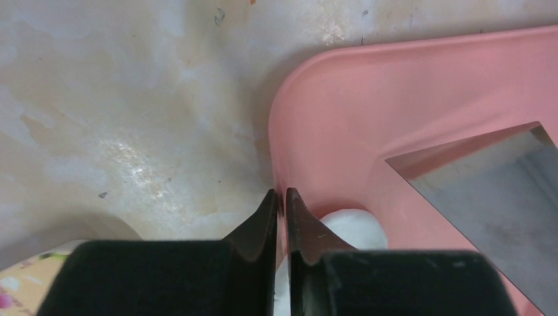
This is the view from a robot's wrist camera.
Is the camera closer to the point at (524, 135) than to the point at (299, 88)? Return a boolean.
=> False
Is the camera closer to the point at (262, 226) than to the point at (224, 102)? Return a boolean.
=> True
Is the camera closer to the point at (451, 218) than to the point at (86, 111)? Return a boolean.
=> False
Estimate the distance between the camera and the point at (28, 226). Roughly is fine.
=> 5 inches.
Taking depth into account, what's the distance between the point at (524, 135) and the point at (224, 102)? Roughly is fine.
=> 7 inches.
How far is the point at (28, 226) away from the point at (451, 218)? Roughly is fine.
=> 10 inches.
